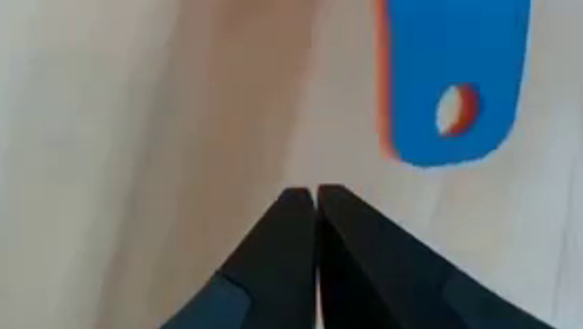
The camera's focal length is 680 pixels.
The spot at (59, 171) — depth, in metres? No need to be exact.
The distance from the camera to the spot at (59, 171) is 0.15 metres.
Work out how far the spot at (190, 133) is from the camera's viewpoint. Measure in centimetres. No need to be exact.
The depth of the spot at (190, 133) is 16 centimetres.
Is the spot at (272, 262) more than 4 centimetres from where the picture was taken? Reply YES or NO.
YES.
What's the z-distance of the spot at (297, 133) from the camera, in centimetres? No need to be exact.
The spot at (297, 133) is at a depth of 17 centimetres.
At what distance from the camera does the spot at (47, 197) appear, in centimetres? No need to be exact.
The spot at (47, 197) sits 15 centimetres from the camera.
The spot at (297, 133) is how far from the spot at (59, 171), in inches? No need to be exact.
The vector from the spot at (59, 171) to the spot at (297, 133) has a length of 2 inches.
